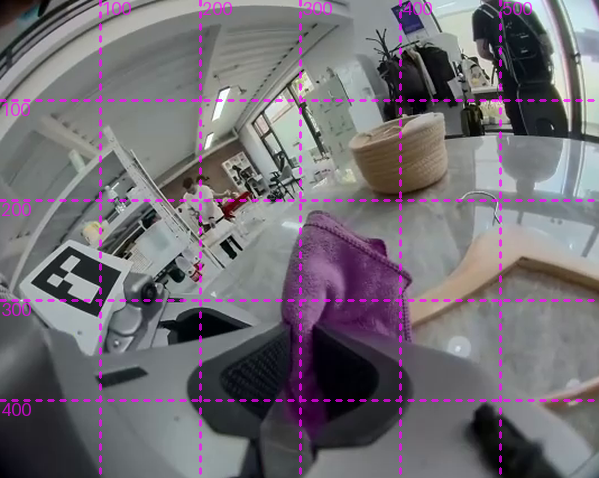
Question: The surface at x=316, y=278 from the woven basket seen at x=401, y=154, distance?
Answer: about 0.218 meters

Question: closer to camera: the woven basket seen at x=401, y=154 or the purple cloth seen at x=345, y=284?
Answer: the purple cloth

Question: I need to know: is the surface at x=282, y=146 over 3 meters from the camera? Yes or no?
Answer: yes

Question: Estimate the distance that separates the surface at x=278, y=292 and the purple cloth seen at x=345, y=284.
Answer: about 0.133 meters

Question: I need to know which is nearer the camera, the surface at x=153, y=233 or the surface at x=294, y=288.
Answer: the surface at x=294, y=288

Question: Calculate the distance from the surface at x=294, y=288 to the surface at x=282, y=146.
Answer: about 5.541 meters

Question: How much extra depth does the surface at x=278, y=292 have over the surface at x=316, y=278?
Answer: about 0.115 meters

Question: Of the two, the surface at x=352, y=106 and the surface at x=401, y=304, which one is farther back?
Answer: the surface at x=352, y=106

